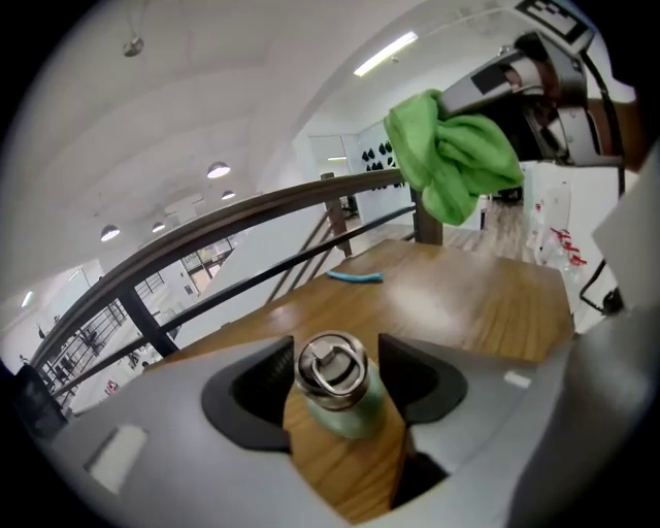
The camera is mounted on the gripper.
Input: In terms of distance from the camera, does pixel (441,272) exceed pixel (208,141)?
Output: no
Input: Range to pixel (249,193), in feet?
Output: Pixel (249,193) is at a depth of 16.9 feet.
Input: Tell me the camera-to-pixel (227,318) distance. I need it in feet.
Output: The camera sees pixel (227,318) at a depth of 5.4 feet.
